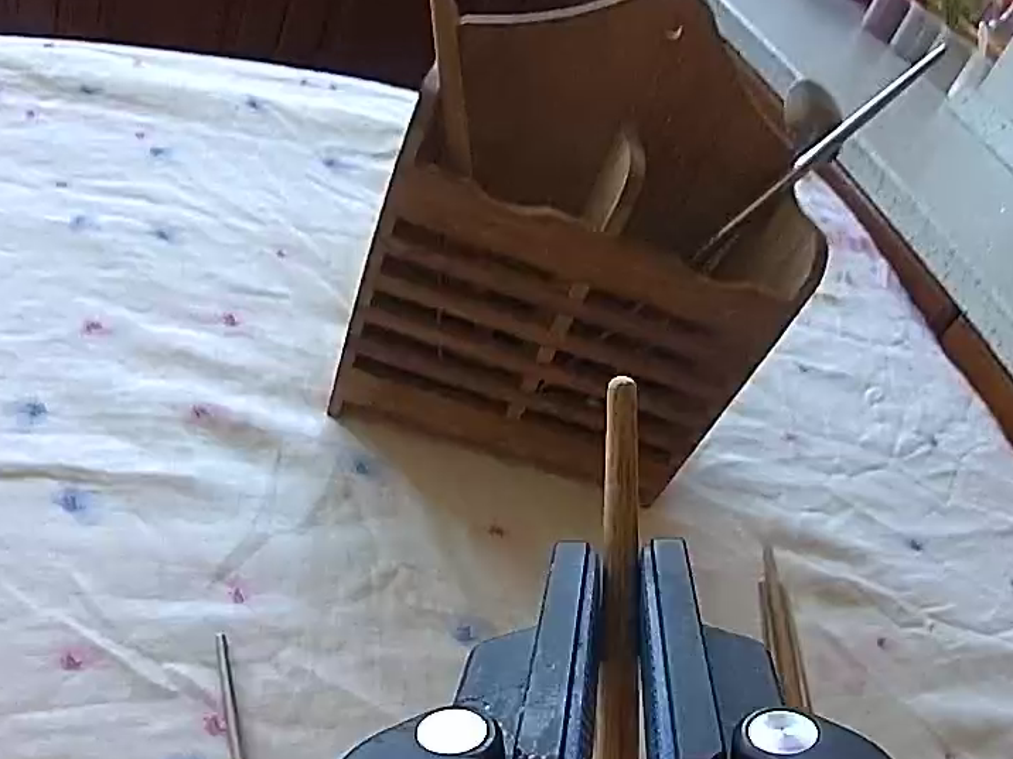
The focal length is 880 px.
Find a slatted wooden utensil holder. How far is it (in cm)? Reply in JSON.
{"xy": [497, 314], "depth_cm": 30.2}
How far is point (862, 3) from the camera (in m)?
1.302
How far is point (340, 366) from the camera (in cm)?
31.6
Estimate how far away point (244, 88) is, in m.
0.457
